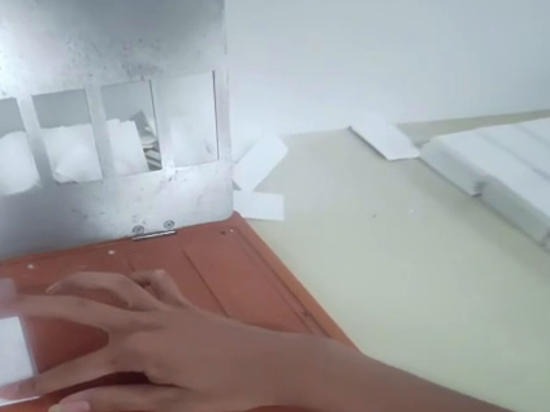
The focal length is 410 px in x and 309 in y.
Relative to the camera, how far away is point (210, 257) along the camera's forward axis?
1.078 ft

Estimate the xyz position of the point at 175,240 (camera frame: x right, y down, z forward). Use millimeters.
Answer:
(-73, 32, 333)

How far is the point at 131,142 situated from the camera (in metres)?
0.350

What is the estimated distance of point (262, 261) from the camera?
13.28 inches

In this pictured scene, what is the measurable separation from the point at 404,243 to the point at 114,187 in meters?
0.255

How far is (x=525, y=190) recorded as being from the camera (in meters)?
0.469

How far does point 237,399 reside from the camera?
205 millimetres

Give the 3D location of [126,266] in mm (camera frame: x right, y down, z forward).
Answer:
(-103, 55, 299)

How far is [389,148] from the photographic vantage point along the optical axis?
54.7 centimetres

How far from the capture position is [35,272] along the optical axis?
267 mm

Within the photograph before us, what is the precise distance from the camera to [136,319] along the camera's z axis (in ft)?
0.708

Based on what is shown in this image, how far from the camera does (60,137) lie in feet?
1.092

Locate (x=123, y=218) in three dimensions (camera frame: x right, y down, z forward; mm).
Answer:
(-109, 7, 312)
